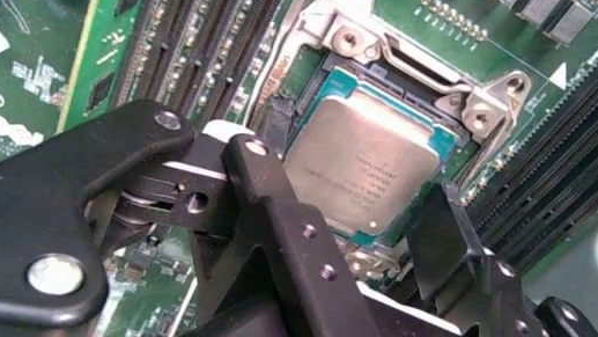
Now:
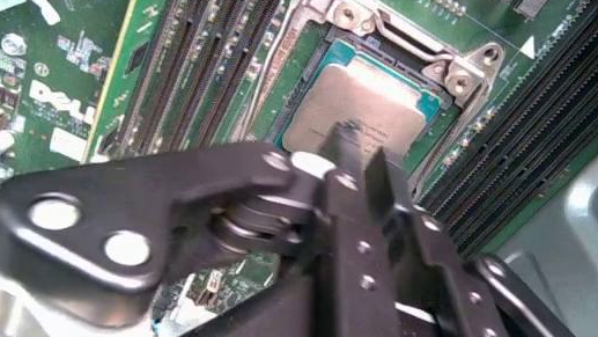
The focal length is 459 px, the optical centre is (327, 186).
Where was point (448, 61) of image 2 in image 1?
[466, 93]
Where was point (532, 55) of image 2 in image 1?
[563, 84]
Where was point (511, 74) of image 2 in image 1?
[538, 106]
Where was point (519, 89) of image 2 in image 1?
[548, 123]
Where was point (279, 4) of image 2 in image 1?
[268, 26]
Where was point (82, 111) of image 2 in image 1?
hidden
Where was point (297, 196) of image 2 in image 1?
moved
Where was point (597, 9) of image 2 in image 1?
out of view
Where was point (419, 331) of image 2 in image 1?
on the gripper
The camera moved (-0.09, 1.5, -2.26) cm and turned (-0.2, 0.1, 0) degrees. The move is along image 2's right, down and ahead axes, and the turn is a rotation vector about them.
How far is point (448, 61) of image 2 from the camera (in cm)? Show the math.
Same point in image 1: (466, 93)
Lens distortion: small
With the camera's turn undone = (466, 93) rotated by (0.2, -0.1, 0) degrees = (465, 91)
Parallax in y = 91 − 61 = 30 px
Pixels from centre = 91 − 186 = -95 px
Depth = (focal length × move down − pixels from centre × move ahead) ÷ parallax = (459 × 1.5 − (-95) × (-2.26)) ÷ 30 = (688.5 − 214.7) ÷ 30 = 473.8 ÷ 30 = 15.8 cm
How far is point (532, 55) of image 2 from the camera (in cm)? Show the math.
Same point in image 1: (563, 84)
Lens distortion: small
With the camera's turn undone = (563, 84) rotated by (0.2, -0.1, 0) degrees = (562, 82)
Parallax in x = 562 − 532 = 30 px
Pixels from centre = 562 − 327 = 235 px
Depth = (focal length × move right − pixels from centre × move ahead) ÷ parallax = (459 × (-0.09) − 235 × (-2.26)) ÷ 30 = (-41.31 − (-531.1)) ÷ 30 = 489.79 ÷ 30 = 16.3 cm
